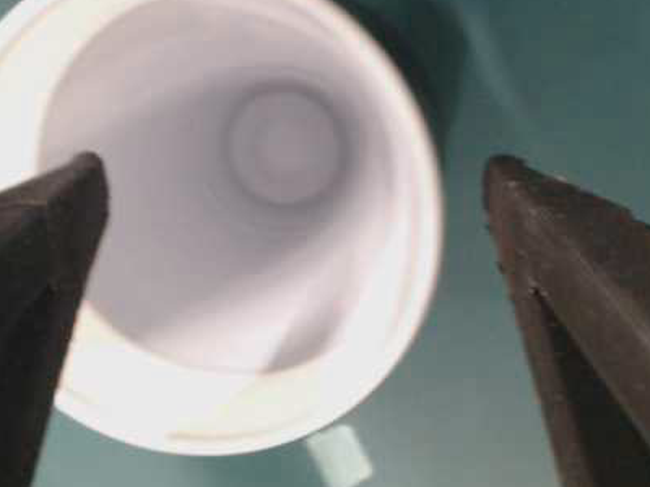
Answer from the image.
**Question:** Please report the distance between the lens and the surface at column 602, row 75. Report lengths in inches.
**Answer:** 9.2 inches

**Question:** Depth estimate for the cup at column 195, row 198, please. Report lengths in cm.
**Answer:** 22.1 centimetres

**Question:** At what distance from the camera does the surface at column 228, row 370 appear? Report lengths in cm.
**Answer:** 18.5 centimetres

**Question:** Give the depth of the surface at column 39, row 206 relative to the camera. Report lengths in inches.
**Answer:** 5.1 inches

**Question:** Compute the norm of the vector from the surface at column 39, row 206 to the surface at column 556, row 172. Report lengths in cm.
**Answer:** 14.3 centimetres

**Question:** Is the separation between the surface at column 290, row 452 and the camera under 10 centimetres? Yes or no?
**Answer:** no

